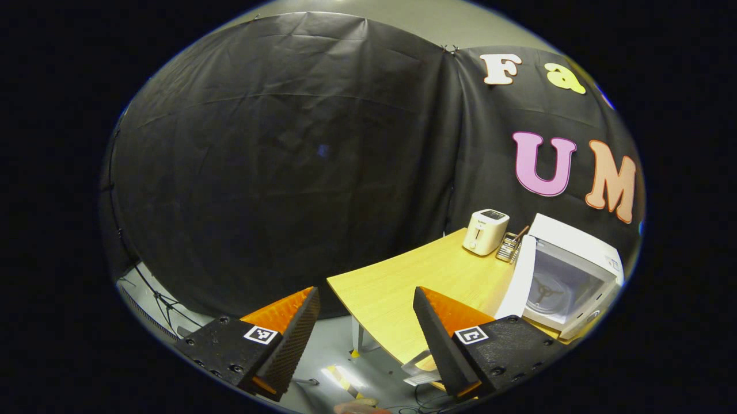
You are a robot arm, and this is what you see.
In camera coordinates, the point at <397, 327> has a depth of 32 centimeters.
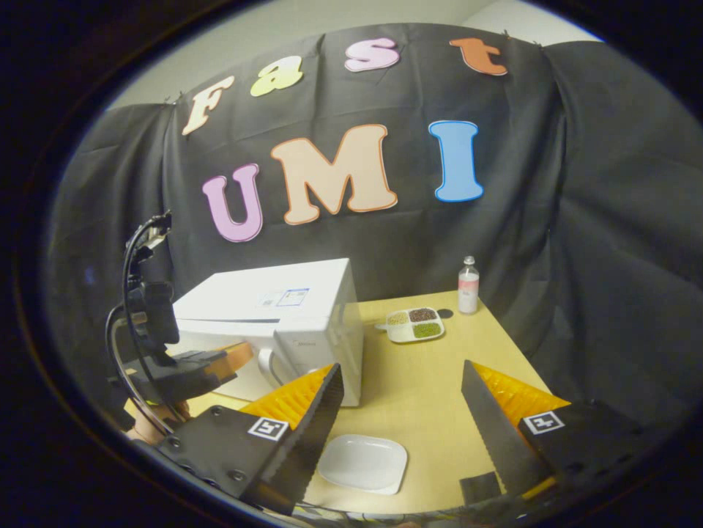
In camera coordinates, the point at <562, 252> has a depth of 57 centimeters.
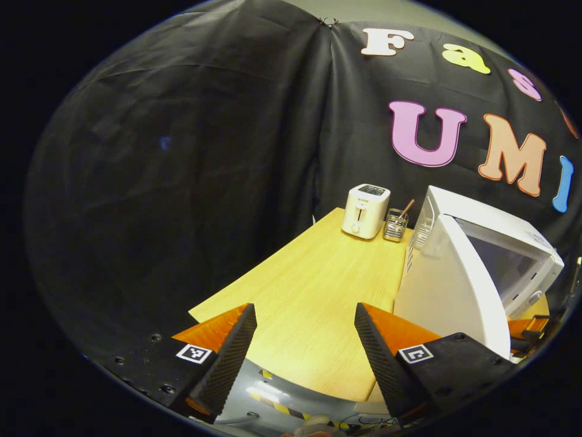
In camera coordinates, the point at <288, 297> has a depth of 37 centimeters.
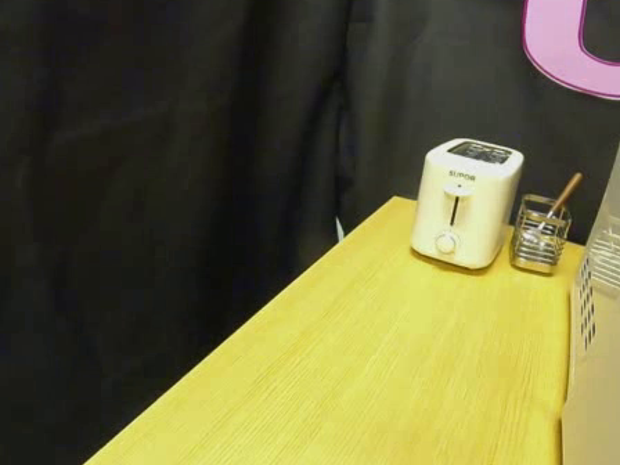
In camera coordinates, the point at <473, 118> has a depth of 76 centimeters.
